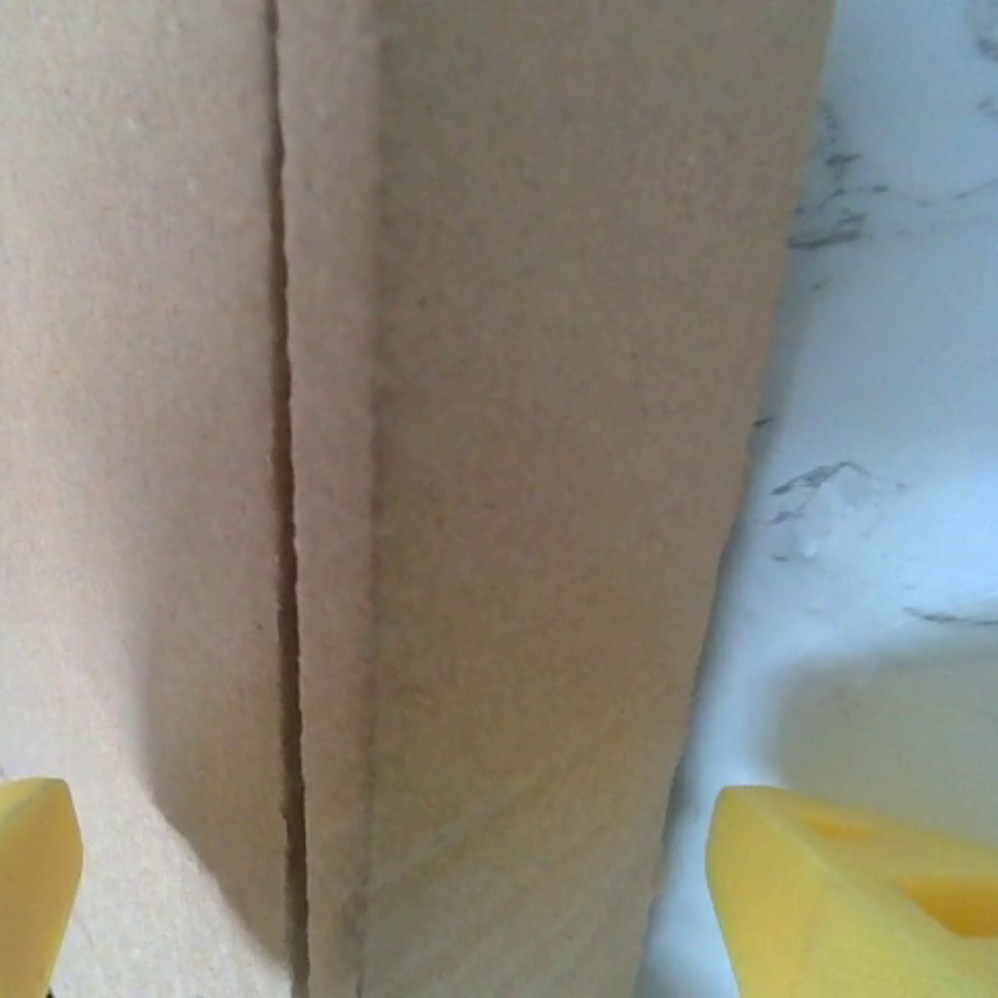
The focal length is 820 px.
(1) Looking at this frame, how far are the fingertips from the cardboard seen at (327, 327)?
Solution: The distance from the fingertips to the cardboard seen at (327, 327) is 0.064 metres.
